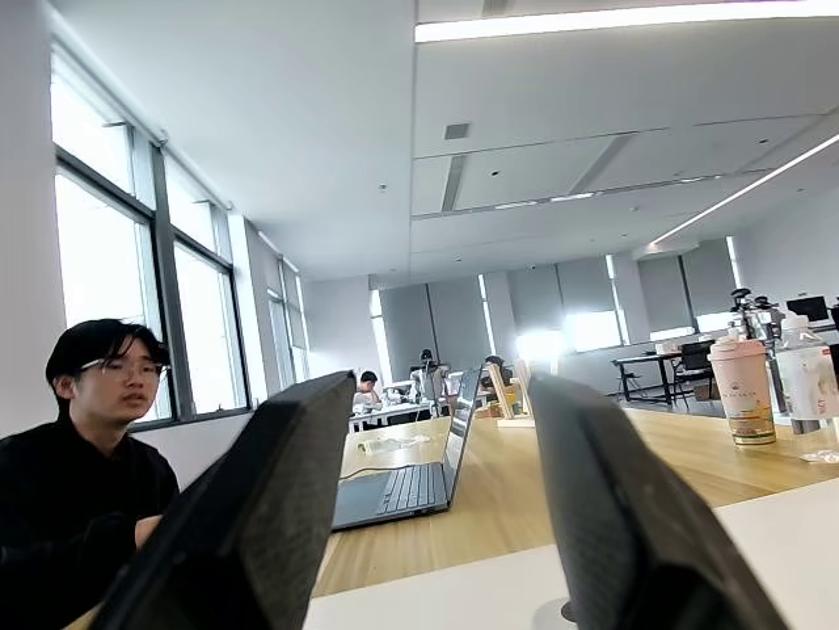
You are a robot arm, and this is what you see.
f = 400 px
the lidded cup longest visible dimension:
161mm.
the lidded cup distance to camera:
588mm.
